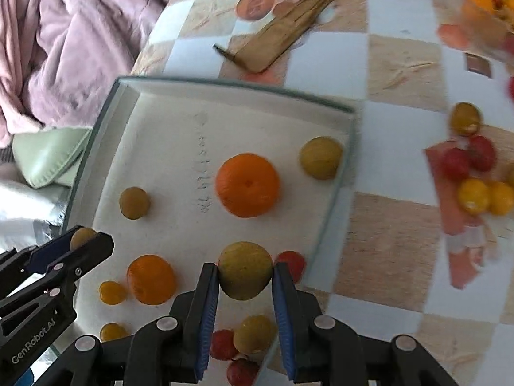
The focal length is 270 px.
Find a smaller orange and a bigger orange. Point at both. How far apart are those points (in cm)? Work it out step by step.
Smaller orange: pixel (150, 275), depth ≈ 17.4 cm
Bigger orange: pixel (246, 181), depth ≈ 15.7 cm
Offset across the image ≈ 8.9 cm
Depth offset = 17.4 − 15.7 = 1.7 cm
Total distance = √(offset across the image² + depth offset²) = √(8.9² + 1.7²) = 9.1 cm
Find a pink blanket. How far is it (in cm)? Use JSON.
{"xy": [64, 3], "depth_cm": 37.0}
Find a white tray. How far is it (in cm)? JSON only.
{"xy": [165, 135], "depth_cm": 22.0}
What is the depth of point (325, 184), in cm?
16.7
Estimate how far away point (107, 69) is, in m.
0.451
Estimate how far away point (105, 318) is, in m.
0.219
